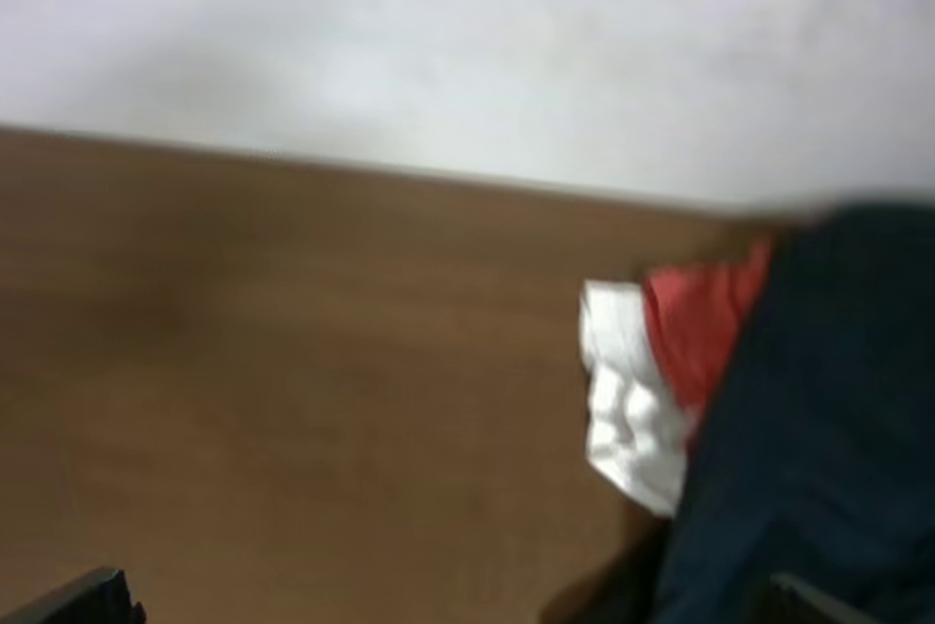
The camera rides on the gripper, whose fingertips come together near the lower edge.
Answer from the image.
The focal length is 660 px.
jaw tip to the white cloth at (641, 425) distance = 0.361 m.
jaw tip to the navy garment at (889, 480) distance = 0.369 m.
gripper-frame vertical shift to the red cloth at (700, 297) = Down by 0.083 m.
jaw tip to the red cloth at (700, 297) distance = 0.433 m.
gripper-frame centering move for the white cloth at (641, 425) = Right by 0.130 m, then down by 0.144 m.
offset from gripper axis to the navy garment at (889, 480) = Right by 0.249 m, then down by 0.139 m.
